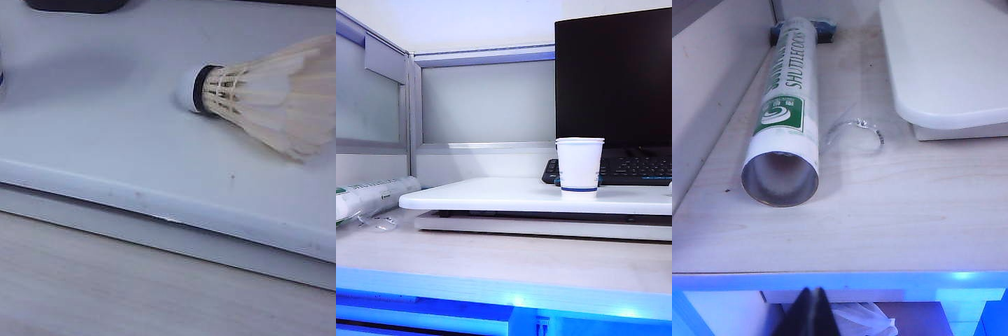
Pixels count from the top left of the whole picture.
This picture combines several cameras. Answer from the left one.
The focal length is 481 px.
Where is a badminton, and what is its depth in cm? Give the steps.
Pixel: (275, 92)
Endpoints: (258, 59), (283, 154)
Size in pixels = sqrt((283 - 258)^2 + (154 - 59)^2) = 98 px
True size ≈ 4.9 cm
Distance = focal length * true size / size in pixels = 481 * 4.9 / 98 = 24.1 cm
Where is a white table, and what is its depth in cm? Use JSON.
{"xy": [111, 136], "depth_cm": 27.9}
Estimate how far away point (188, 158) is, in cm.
25.9
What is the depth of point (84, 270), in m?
0.289
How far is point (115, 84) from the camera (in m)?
0.320
